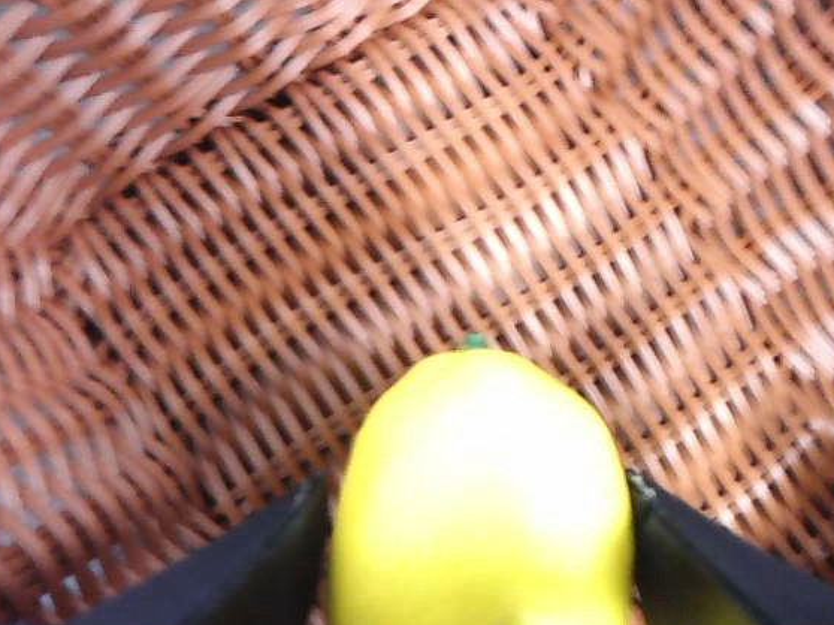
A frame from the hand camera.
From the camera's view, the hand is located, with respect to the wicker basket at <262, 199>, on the right.
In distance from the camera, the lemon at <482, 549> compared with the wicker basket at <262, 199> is closer.
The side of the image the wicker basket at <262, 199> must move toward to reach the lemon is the right.
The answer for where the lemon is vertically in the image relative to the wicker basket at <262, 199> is down.
